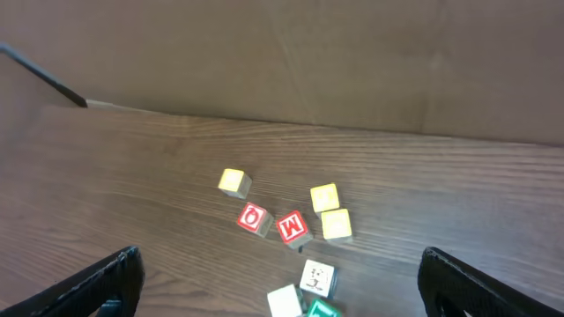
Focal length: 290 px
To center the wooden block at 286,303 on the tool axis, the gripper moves 0.3 in to the right and 7.3 in down.
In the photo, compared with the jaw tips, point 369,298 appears lower.
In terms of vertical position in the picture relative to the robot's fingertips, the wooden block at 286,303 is further down.
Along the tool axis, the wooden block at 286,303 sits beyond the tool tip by 5.1 in.
